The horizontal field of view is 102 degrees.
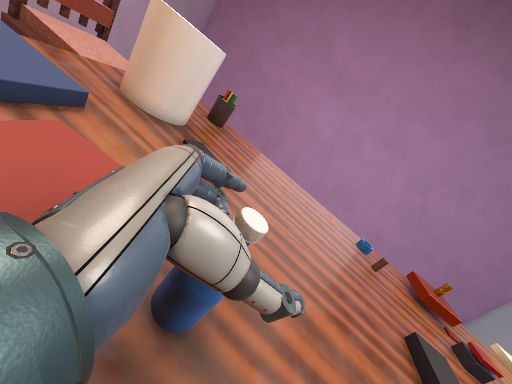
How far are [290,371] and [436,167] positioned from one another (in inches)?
136.81

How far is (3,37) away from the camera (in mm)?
307

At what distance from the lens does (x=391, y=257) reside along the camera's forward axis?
3.180 meters

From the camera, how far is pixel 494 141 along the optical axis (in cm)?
250.1

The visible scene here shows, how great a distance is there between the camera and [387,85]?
267.3cm

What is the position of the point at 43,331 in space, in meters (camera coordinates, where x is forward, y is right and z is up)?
(0.036, -0.038, -0.025)

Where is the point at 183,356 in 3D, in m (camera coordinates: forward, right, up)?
(0.177, -0.062, -0.141)

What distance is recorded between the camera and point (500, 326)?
9.056 ft

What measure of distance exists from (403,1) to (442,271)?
359.4 cm

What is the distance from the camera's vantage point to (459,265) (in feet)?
9.632

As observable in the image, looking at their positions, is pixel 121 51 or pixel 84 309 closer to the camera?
pixel 84 309

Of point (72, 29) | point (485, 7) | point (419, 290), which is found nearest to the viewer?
point (419, 290)

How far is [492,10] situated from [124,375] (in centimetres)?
398.7

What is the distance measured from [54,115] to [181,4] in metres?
3.316

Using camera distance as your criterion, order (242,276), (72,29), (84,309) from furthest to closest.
(72,29)
(242,276)
(84,309)

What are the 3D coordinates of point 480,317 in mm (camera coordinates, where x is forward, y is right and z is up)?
(3003, 3263, -1824)

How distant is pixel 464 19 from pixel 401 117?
1124 millimetres

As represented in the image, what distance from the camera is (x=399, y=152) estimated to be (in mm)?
2814

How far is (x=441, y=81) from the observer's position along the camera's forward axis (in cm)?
250.9

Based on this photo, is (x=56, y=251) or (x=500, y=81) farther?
(x=500, y=81)

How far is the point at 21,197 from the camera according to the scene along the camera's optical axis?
0.170 meters

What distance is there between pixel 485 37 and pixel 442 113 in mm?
829

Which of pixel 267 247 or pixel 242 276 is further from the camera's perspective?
pixel 267 247
